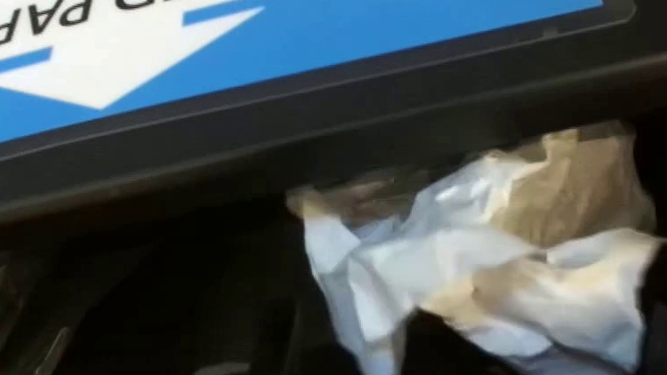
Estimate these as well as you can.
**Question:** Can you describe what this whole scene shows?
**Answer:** A blue sign with white arrow shapes and partly visible dark lettering runs across the top, set in a black frame. Below it is a dark space with crumpled white and brown paper on the right. The picture is somewhat blurry and the lettering appears upside down.

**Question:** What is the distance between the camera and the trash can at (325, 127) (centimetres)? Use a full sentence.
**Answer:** The trash can at (325, 127) appears at a camera distance of 17.0 cm.

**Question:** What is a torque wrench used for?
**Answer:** It is used to tighten a nut or bolt to a specific torque.

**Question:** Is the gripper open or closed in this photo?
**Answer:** No gripper is clearly visible.

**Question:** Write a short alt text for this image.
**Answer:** Crumpled white and brown paper in a dark space beneath a black-edged blue sign with a white arrow.

